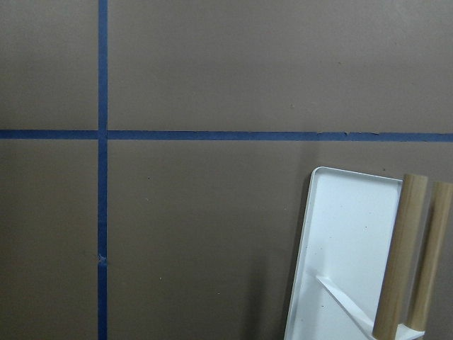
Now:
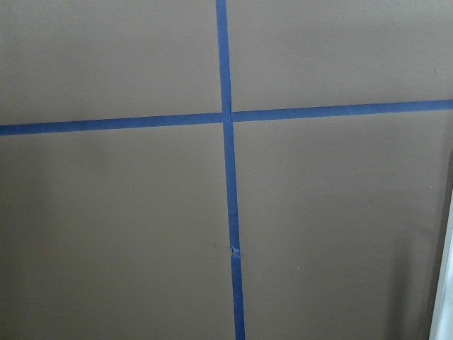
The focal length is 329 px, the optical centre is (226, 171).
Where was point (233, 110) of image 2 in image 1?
[108, 129]
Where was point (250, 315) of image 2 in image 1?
[113, 321]
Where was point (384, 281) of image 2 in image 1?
[240, 295]
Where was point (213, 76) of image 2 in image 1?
[92, 97]
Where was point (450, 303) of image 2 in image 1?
[302, 320]
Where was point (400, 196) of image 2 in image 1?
[257, 216]
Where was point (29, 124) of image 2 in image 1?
out of view
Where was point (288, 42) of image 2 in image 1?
[161, 73]
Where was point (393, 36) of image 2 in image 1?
[254, 73]
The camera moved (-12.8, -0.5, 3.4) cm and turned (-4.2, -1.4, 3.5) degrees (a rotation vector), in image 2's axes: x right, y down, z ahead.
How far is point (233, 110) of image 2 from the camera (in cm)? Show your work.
In image 1: (108, 129)
Lens distortion: small
Without the rotation = (108, 129) rotated by (4.2, 1.4, -3.5) degrees = (113, 112)
Disparity in x = 113 - 233 = -120 px
Pixels from centre = 113 - 226 = -113 px
Depth = (focal length × move right - pixels from centre × move ahead) / disparity = (329 × (-12.8) - (-113) × 3.4) / (-120) = (-4211.2 - (-384.2)) / (-120) = -3827 / (-120) = 31.9 cm
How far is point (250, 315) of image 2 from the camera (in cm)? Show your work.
In image 1: (113, 321)
Lens distortion: small
Without the rotation = (113, 321) rotated by (4.2, 1.4, -3.5) degrees = (133, 298)
Disparity in x = 133 - 250 = -117 px
Pixels from centre = 133 - 226 = -93 px
Depth = (focal length × move right - pixels from centre × move ahead) / disparity = (329 × (-12.8) - (-93) × 3.4) / (-117) = (-4211.2 - (-316.2)) / (-117) = -3895 / (-117) = 33.3 cm
